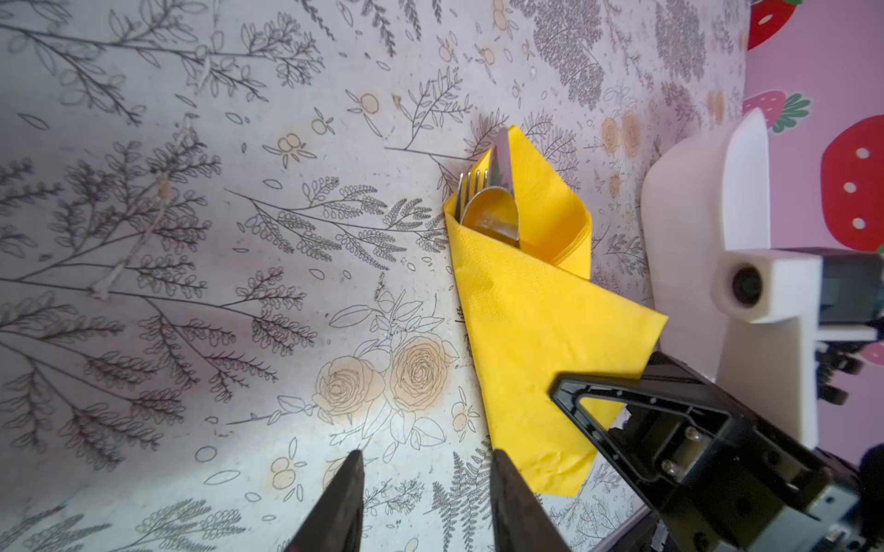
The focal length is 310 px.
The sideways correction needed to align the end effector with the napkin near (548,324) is 6 cm to the right.
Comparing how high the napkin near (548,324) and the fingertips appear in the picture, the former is higher.
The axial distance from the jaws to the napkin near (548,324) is 7 cm.
